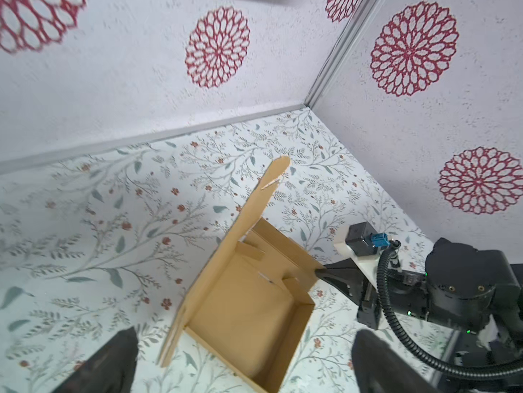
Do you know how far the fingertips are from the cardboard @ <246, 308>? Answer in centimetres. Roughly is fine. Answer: Roughly 35 centimeters.
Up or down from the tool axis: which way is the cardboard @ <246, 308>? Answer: Down.
